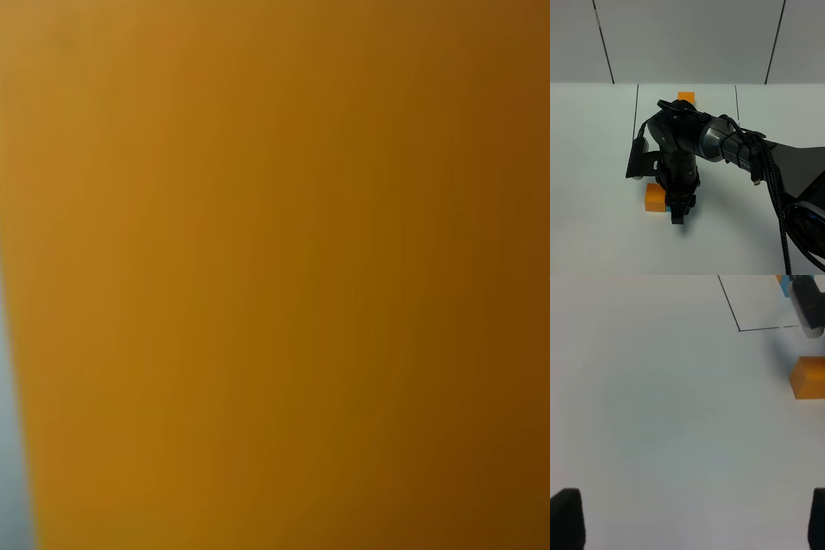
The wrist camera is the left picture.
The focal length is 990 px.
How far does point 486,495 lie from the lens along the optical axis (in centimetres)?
7.4

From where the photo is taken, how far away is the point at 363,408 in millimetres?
71

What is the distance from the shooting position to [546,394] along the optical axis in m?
0.070

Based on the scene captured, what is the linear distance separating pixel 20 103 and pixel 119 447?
0.026m

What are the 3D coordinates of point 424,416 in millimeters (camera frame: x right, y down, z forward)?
(11, 10, 71)

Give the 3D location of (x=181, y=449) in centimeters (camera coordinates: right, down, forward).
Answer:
(-0.7, 1.3, 7.3)

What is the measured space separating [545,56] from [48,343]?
38 mm

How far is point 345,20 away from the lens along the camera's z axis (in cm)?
6.1

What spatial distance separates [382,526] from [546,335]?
19mm

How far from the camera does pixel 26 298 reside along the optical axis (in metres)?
0.069

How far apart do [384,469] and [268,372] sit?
1.2cm

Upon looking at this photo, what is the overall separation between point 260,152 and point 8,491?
86 mm

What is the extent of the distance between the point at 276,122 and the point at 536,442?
30 millimetres

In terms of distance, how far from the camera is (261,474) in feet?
0.240

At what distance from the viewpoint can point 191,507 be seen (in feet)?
0.244

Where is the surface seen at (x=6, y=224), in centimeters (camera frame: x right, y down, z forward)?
(-1.8, -0.3, 6.7)

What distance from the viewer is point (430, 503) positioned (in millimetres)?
74

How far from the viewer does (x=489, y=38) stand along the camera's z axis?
6.1cm
